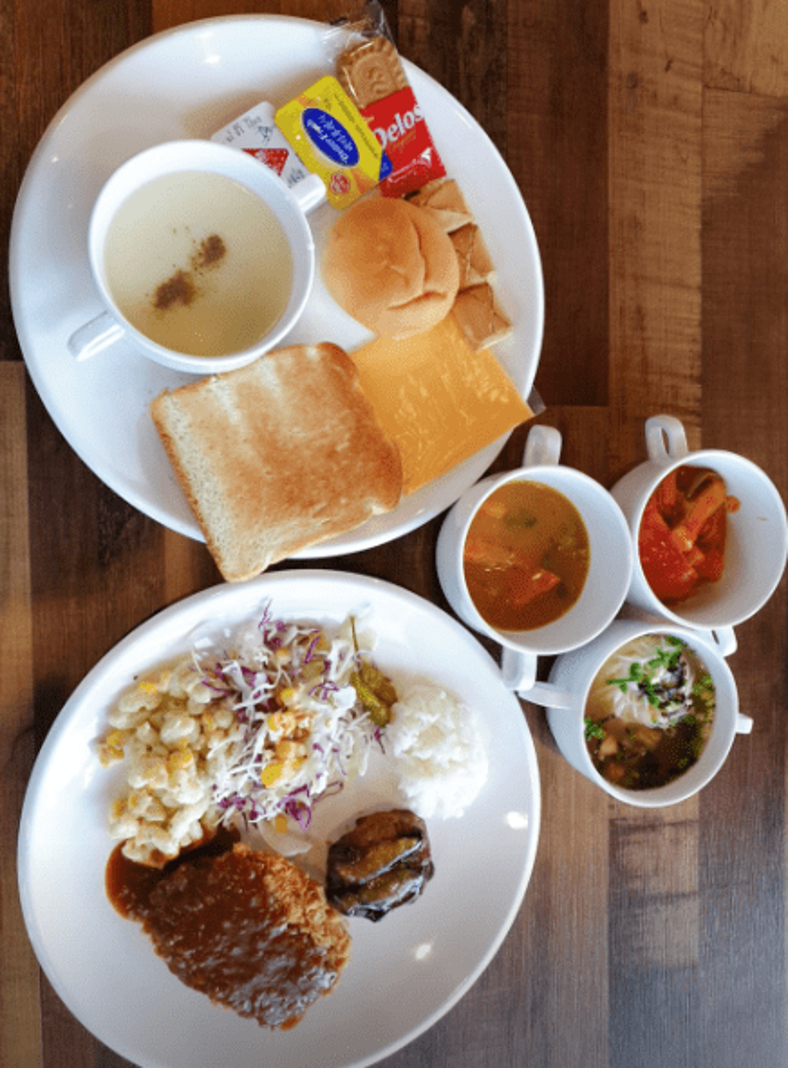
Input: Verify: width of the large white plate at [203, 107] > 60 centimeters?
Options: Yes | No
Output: No
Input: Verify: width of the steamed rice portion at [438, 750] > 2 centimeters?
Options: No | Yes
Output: Yes
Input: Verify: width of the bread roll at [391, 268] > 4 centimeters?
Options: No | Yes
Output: Yes
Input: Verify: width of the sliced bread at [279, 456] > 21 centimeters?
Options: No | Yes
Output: No
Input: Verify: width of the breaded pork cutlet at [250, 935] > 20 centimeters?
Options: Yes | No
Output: No
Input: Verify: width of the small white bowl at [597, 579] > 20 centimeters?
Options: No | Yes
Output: No
